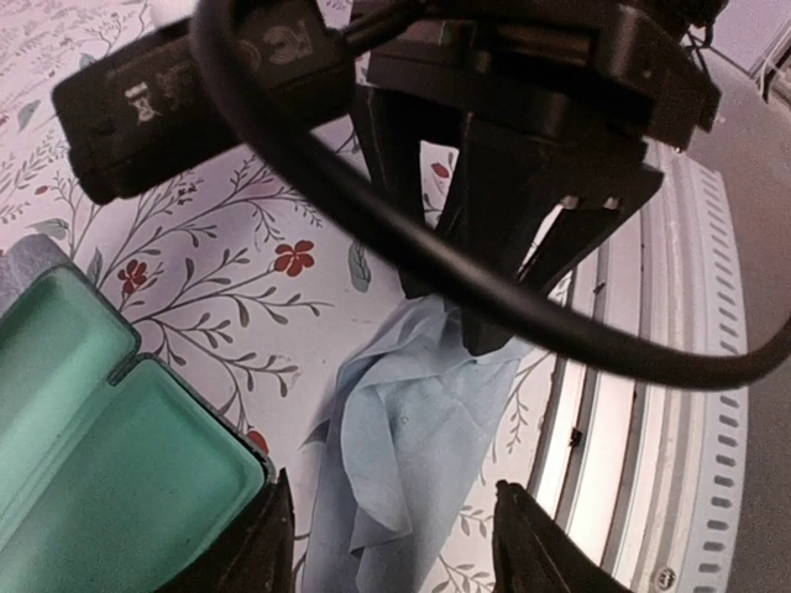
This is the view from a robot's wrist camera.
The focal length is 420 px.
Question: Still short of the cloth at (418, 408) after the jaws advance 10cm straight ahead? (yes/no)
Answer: no

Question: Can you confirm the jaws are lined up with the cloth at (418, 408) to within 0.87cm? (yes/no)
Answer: no

